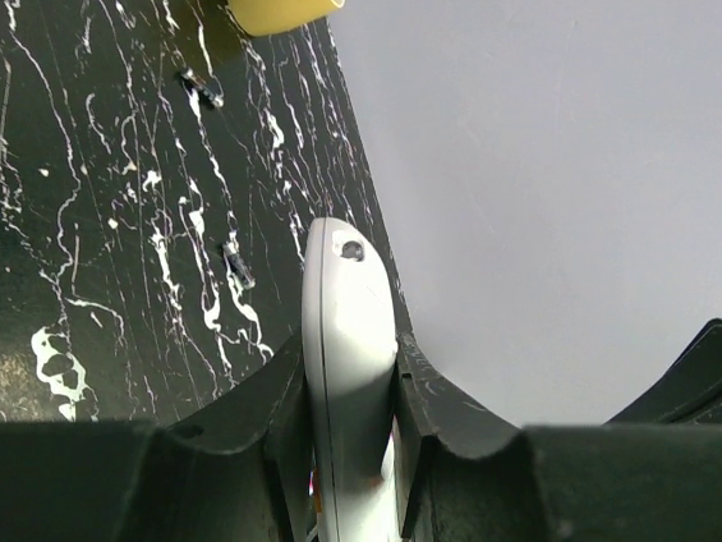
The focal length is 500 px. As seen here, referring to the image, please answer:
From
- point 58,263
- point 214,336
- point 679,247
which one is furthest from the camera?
point 679,247

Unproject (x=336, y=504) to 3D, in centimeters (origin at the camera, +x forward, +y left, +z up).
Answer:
(12.1, 0.6, -5.7)

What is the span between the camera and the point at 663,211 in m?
0.695

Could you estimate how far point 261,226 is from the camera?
1.542 feet

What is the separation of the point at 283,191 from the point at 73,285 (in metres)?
0.270

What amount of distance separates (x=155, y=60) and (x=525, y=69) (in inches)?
21.68

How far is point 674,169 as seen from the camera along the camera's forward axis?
26.93 inches

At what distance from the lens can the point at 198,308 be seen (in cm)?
37.1

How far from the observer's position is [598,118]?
0.710m

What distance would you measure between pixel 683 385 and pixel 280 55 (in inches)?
21.24

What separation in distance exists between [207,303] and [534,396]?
60.1cm

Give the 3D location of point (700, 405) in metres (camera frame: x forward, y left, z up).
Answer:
(0.211, -0.146, -0.058)

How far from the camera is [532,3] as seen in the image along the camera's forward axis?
72.3cm

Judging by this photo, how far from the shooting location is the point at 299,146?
582 millimetres

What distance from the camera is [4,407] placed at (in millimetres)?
235

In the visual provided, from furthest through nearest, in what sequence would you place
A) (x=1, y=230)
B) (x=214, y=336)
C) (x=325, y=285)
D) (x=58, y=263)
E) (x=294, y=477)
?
(x=214, y=336)
(x=58, y=263)
(x=1, y=230)
(x=325, y=285)
(x=294, y=477)

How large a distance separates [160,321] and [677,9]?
0.749 meters

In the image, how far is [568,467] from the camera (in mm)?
32

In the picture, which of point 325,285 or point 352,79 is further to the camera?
point 352,79

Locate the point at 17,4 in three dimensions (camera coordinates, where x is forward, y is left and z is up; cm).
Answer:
(29.2, 20.3, 15.7)

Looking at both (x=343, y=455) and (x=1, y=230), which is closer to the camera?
(x=343, y=455)

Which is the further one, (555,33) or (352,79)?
(352,79)

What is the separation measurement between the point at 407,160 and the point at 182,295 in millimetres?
542
